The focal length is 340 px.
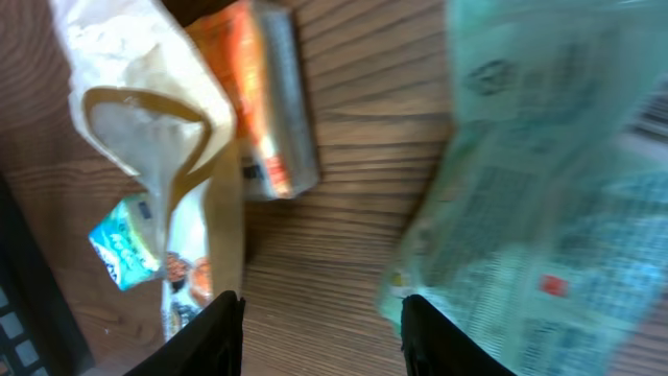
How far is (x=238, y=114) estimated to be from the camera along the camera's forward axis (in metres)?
0.13

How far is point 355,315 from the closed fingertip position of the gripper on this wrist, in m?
0.09

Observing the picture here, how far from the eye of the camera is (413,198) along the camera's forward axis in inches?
5.52

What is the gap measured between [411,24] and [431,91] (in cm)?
2.5

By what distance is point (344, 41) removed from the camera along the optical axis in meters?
0.14

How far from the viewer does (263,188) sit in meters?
0.14

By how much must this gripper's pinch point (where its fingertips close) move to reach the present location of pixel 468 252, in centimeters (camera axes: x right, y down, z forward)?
(4.5, -1.4, 1.5)

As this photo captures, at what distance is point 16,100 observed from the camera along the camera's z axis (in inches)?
12.18

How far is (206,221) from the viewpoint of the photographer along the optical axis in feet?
0.37

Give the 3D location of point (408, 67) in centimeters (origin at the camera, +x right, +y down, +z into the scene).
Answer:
(2.9, -4.4, 12.5)

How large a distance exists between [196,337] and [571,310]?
0.10 meters

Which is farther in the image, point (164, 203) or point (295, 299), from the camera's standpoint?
point (295, 299)

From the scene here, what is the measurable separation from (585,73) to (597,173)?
2.6 centimetres

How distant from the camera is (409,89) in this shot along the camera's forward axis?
128 mm

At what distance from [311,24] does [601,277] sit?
5.23 inches

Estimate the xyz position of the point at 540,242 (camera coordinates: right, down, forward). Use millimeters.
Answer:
(61, 16, 99)

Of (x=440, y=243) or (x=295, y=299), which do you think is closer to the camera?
(x=440, y=243)

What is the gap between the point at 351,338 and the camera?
0.606ft

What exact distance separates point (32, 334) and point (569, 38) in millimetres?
547

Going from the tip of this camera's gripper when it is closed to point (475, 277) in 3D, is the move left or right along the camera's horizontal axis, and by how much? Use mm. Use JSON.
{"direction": "right", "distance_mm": 47}

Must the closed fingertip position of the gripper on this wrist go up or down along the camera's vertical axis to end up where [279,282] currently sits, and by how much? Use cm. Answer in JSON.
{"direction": "down", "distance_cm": 2.2}

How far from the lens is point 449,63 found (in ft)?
0.39

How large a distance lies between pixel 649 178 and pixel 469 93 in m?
0.05

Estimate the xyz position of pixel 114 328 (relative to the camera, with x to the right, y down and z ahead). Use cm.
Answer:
(-23.6, 15.5, 36.6)

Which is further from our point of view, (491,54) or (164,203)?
(164,203)

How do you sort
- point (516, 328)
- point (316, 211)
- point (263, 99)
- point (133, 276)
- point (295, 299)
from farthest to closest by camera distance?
point (133, 276)
point (295, 299)
point (316, 211)
point (263, 99)
point (516, 328)

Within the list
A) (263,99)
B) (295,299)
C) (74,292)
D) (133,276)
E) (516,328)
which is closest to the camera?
(516,328)
